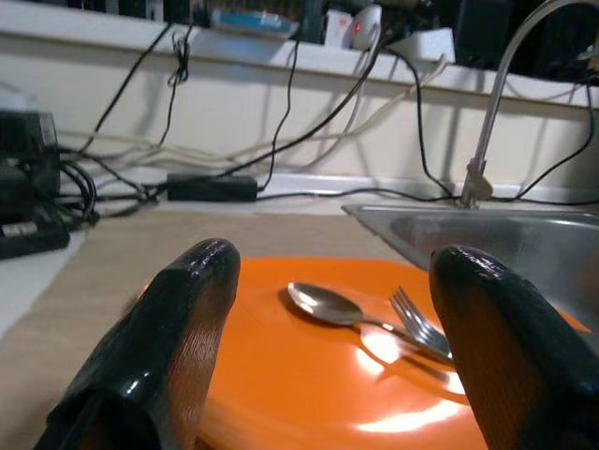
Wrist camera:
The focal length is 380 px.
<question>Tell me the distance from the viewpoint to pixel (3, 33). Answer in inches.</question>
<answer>Close to 19.6 inches.</answer>
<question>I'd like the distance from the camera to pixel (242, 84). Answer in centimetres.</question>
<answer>58.9 centimetres, roughly.</answer>
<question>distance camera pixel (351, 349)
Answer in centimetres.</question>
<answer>The camera is 23.9 centimetres from pixel (351, 349).</answer>
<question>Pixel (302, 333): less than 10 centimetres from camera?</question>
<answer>no</answer>
